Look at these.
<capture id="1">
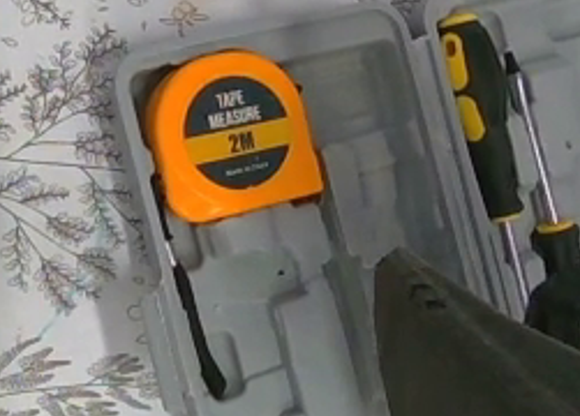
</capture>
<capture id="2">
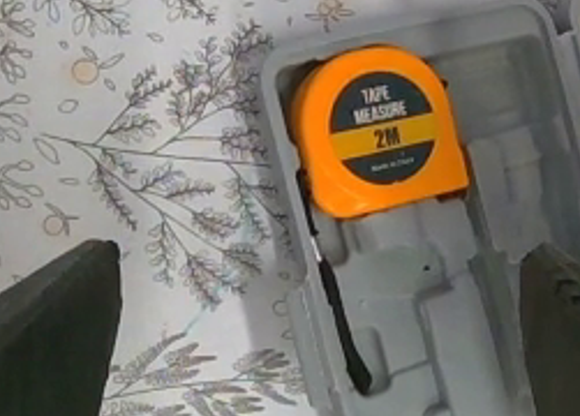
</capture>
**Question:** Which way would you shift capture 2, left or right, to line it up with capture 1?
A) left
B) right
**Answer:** A)

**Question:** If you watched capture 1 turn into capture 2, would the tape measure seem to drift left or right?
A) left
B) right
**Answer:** B)

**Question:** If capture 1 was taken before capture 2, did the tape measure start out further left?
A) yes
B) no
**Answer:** A)

